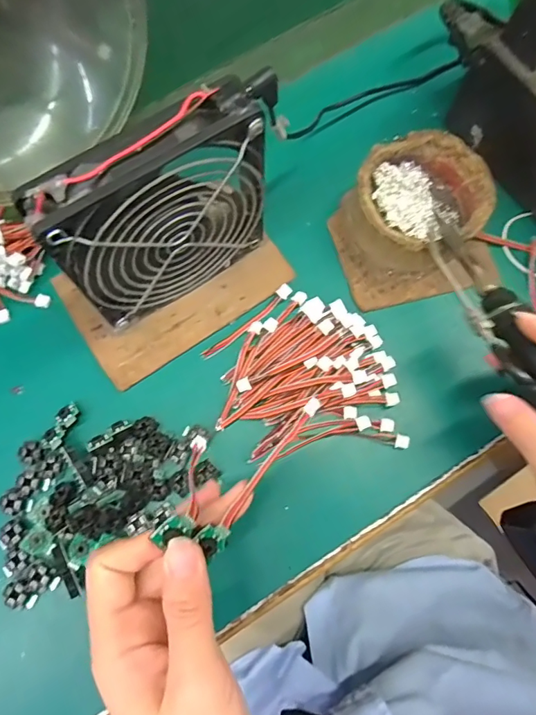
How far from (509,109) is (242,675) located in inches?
17.92

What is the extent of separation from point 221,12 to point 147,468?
0.443 metres

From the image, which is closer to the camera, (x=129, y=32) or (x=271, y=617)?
(x=129, y=32)

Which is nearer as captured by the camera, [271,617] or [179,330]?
[179,330]

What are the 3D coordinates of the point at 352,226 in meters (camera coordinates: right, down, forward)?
(0.059, -0.092, 0.326)

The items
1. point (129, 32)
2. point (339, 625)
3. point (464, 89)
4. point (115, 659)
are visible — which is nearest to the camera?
point (115, 659)

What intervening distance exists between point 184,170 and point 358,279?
0.148m

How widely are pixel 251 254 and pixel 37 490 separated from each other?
20.9cm

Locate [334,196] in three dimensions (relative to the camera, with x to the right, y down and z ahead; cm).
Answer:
(5.0, -12.2, 35.1)

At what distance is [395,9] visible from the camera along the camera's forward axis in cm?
38.2

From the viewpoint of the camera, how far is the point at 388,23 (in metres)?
0.387

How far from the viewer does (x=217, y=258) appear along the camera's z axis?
30.2cm

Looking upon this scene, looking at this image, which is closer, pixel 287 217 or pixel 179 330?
pixel 179 330

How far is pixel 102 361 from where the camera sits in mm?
297

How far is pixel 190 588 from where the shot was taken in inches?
7.03

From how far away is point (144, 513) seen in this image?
273mm

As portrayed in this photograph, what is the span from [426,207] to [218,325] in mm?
171

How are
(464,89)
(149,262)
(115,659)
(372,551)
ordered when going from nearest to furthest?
(115,659) < (149,262) < (464,89) < (372,551)

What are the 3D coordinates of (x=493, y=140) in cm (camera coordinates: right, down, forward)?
(15.7, -15.1, 32.8)

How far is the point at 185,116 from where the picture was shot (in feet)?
0.688

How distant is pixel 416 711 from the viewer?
259 mm

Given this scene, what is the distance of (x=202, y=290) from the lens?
315 millimetres

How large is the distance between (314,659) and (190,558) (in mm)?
240
